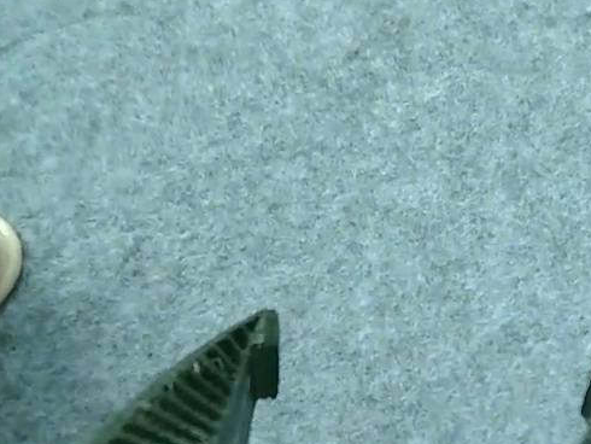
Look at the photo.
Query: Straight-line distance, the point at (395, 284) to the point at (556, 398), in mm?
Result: 69 mm
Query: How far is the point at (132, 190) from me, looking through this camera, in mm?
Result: 193 mm
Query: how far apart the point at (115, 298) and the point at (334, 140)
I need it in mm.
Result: 97 mm
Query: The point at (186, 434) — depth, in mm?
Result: 90 mm
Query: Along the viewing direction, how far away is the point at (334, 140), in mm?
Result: 207 mm
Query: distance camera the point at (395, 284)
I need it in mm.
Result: 193 mm
